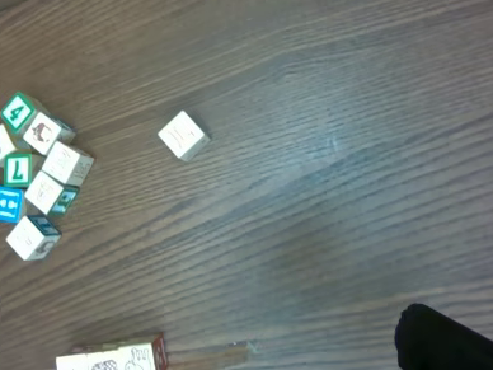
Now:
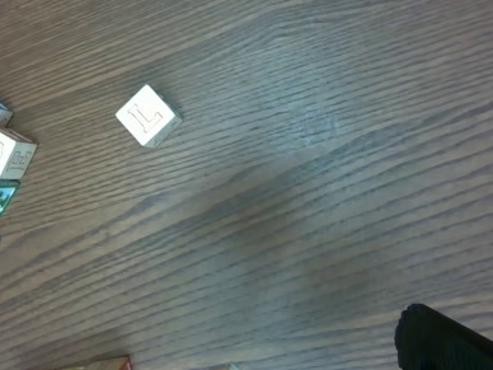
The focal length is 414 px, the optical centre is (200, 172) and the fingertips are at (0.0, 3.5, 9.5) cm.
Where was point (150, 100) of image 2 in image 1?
[185, 122]
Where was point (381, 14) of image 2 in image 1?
[370, 56]
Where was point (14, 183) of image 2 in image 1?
[75, 189]
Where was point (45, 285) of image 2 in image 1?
[95, 273]
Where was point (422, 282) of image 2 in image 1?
[408, 274]
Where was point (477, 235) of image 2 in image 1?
[453, 235]
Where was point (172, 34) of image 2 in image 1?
[203, 73]
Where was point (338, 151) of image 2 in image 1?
[336, 165]
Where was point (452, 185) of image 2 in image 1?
[431, 192]
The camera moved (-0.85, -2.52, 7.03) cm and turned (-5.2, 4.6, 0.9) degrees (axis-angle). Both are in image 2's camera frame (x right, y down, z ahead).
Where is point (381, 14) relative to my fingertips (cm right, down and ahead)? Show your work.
In image 1: (370, 56)
Lens distortion: small
With the camera's turn undone = (370, 56) rotated by (5.2, -4.6, -0.9) degrees = (335, 16)
Shift in x = 335 - 381 = -46 px
Pixels from centre = 335 - 200 = 135 px
Depth = (focal length * move right - pixels from centre * move ahead) / shift = (414 * (-0.85) - 135 * 7.03) / (-46) = (-351.9 - 949.05) / (-46) = -1300.95 / (-46) = 28.3 cm
Right of the camera: about 12.5 cm
Down from the camera: about -10.9 cm
Offset = (right, down, depth) - fingertips = (12.5, -10.9, 28.3) - (0.0, 3.5, 9.5) = (12.5, -14.4, 18.8) cm
Would the fingertips close on that exact spot? no
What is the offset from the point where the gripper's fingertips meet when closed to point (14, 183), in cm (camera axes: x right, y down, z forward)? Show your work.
In image 1: (75, 189)
Lens distortion: small
With the camera's turn undone = (75, 189) rotated by (5.2, -4.6, -0.9) degrees = (38, 154)
Shift in y = 154 - 183 = -29 px
Pixels from centre = 154 - 172 = -18 px
Depth = (focal length * move down - pixels from centre * move ahead) / shift = (414 * (-2.52) - (-18) * 7.03) / (-29) = (-1043.28 - (-126.54)) / (-29) = -916.74 / (-29) = 31.6 cm
Right of the camera: about -14.3 cm
Down from the camera: about 0.9 cm
Offset = (right, down, depth) - fingertips = (-14.3, 0.9, 31.6) - (0.0, 3.5, 9.5) = (-14.3, -2.6, 22.1) cm
Would the fingertips close on that exact spot? no
